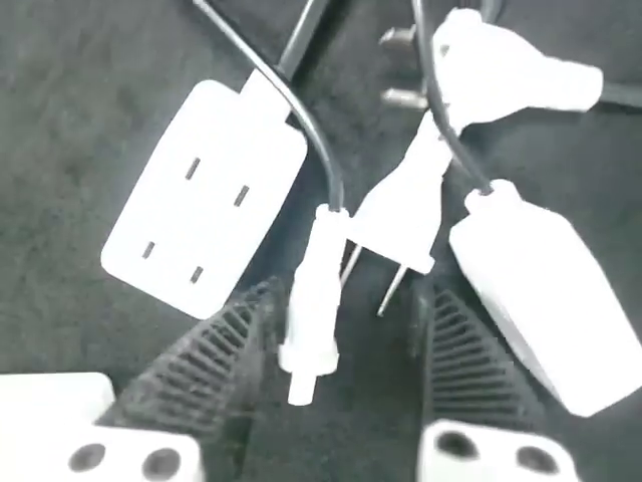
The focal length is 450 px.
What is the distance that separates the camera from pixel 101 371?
0.14m

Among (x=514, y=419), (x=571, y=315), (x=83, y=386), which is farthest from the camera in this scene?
(x=83, y=386)

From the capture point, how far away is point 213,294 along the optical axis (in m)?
0.11

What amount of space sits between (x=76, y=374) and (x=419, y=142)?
0.388 feet

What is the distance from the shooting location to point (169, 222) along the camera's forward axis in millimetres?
110

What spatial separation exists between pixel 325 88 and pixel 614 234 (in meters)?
0.09

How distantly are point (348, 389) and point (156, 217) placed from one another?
0.247ft

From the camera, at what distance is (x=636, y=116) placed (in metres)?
0.12

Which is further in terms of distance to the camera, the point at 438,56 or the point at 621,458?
the point at 621,458

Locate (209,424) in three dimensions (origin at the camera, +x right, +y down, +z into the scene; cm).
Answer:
(-1.9, 3.5, 8.4)

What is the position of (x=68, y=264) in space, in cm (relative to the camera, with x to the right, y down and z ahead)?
(-6.8, 0.8, 12.5)

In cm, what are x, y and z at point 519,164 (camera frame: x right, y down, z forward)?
(5.3, -1.8, 12.0)

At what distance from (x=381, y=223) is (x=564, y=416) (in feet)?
0.30

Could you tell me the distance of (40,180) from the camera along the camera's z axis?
0.390 ft

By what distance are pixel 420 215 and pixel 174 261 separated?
61 mm

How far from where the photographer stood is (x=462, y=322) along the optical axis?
0.343 ft

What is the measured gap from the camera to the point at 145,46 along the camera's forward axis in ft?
0.36

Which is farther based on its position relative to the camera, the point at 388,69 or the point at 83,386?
the point at 83,386

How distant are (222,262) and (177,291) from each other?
14 mm

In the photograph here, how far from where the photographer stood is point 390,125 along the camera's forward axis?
11.6cm

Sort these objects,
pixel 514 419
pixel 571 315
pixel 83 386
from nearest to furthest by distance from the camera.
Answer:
pixel 514 419
pixel 571 315
pixel 83 386

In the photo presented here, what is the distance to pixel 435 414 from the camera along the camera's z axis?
8.2 centimetres

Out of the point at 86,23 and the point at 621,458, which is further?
the point at 621,458
